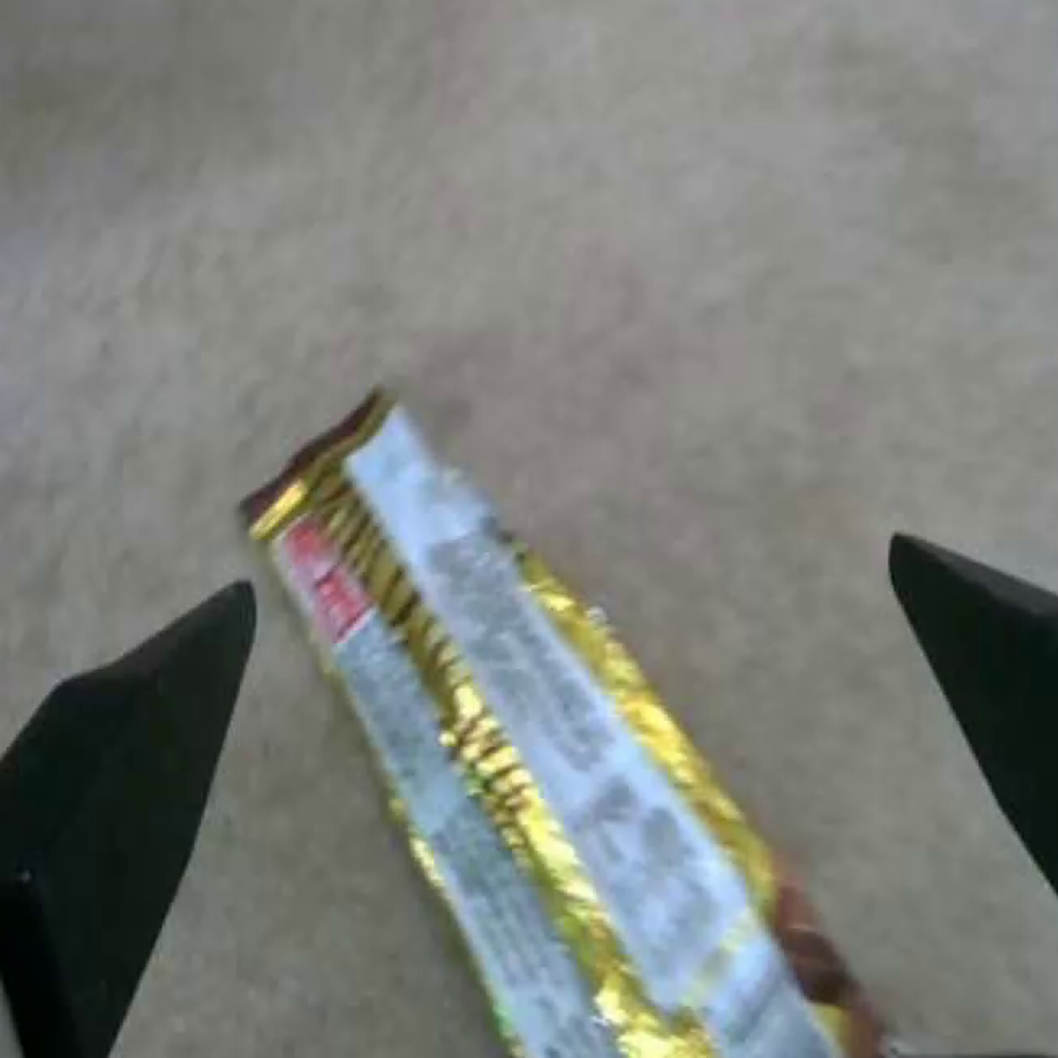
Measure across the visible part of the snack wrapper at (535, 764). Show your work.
Physical size ≈ 7.2 cm
Edge pixels: (405, 831), (658, 701)
Size in the image = sqrt((658 - 405)^2 + (831 - 701)^2) = 284 px
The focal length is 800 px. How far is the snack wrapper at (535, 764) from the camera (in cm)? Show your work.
Distance from the camera = focal length * physical size / size in the image = 800 * 7.2 / 284 = 20.3 cm
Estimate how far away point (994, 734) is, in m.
0.104
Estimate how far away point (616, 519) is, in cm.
24.3
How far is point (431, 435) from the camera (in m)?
0.255
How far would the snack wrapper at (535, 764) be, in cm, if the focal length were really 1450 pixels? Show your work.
Distance from the camera = focal length * physical size / size in the image = 1450 * 7.2 / 284 = 36.8 cm
